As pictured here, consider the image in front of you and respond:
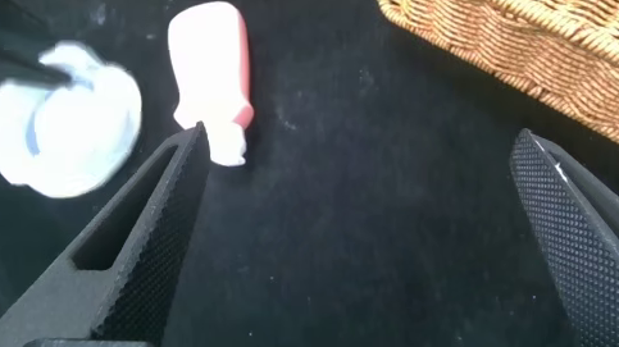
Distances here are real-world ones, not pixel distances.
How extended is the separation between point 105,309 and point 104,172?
0.239 meters

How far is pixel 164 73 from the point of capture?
12.46 inches

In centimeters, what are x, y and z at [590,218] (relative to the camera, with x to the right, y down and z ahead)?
(5.6, 0.9, 8.0)

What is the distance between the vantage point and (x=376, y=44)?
282 millimetres

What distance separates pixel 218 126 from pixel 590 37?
203 mm

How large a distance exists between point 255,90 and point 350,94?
68 millimetres

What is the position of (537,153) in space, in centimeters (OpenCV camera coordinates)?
(5.7, -0.5, 10.1)

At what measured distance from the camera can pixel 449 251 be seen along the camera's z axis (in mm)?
230

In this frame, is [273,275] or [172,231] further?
[273,275]

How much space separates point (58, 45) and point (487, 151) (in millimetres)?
347

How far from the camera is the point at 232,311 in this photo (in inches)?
9.74

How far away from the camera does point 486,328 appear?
0.214m

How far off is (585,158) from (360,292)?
149 millimetres

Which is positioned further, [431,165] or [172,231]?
[431,165]

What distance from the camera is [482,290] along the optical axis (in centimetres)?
22.0

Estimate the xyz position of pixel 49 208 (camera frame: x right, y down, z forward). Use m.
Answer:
(-0.182, 0.024, 0.299)

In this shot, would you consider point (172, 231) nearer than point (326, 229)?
Yes

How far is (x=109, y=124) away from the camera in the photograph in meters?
0.287

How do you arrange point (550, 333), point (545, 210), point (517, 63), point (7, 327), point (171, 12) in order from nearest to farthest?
1. point (7, 327)
2. point (545, 210)
3. point (550, 333)
4. point (517, 63)
5. point (171, 12)

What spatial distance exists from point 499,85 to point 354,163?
0.103 m

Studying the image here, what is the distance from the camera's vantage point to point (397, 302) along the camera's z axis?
0.228 meters

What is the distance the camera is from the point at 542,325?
0.683ft

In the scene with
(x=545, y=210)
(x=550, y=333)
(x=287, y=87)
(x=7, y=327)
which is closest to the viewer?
(x=7, y=327)
